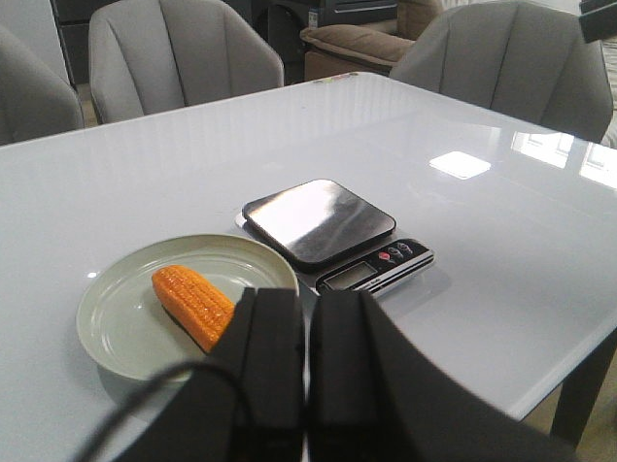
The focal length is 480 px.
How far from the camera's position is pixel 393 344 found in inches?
3.40

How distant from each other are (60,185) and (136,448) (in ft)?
2.309

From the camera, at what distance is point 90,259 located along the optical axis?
53.7cm

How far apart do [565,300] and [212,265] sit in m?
0.368

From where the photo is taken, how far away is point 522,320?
1.537 ft

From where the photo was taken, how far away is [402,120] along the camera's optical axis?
90.5 centimetres

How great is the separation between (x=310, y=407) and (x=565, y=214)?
25.33 inches

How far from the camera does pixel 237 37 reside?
1.213 m

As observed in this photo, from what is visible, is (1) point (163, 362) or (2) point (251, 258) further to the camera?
(2) point (251, 258)

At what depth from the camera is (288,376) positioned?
0.270 ft

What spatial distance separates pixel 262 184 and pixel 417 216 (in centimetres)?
22.4

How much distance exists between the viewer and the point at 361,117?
35.88 inches

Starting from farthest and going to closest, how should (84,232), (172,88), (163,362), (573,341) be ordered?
(172,88), (84,232), (573,341), (163,362)

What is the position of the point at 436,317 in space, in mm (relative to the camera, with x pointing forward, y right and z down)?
(469, 125, 84)

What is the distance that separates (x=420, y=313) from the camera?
0.473 meters

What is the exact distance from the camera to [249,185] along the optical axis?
2.245 ft

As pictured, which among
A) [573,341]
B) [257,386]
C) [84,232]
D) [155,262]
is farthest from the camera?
[84,232]

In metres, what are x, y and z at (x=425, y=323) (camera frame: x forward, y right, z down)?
(0.462, 0.112, 0.089)

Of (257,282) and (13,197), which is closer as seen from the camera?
(257,282)

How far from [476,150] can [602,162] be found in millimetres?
193

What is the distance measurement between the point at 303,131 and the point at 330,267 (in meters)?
0.425

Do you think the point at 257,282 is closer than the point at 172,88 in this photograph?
Yes

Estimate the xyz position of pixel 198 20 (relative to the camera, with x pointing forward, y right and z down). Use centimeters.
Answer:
(120.0, -28.0, -53.6)
